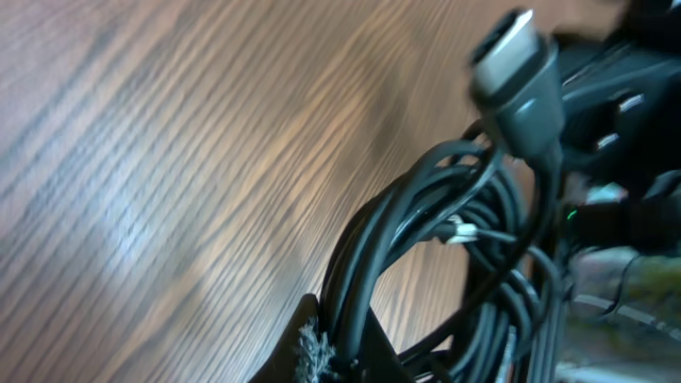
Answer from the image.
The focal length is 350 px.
Q1. How far is it from pixel x=119, y=273 over to pixel x=48, y=166? Report lengths in cm. Round it. Return JSON.
A1. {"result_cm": 7}

Q2. Between pixel x=23, y=210 and pixel x=76, y=368, how far is it? Report lengths in cm. Round it. Return JSON.
A2. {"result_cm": 8}

Q3. What depth does the camera see pixel x=119, y=273 at? Report lengths in cm. Round it. Return JSON.
A3. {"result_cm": 19}

Q4. Between pixel x=664, y=222 and pixel x=76, y=368, what's closest to the camera? Return JSON.
A4. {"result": "pixel x=76, y=368"}

Q5. Pixel x=139, y=217 — depth? Report lengths in cm. Round it. Return JSON.
A5. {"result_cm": 20}

Q6. Looking at this photo, what's the depth of pixel x=23, y=210? Report lengths in cm. Round it. Return JSON.
A6. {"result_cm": 17}

Q7. What is the depth value of pixel x=169, y=357? Report lengths in cm. Round it. Return JSON.
A7. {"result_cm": 20}

Q8. Distance of pixel x=48, y=166 from the lens? Report lengths in cm. Round it. Return JSON.
A8. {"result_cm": 18}

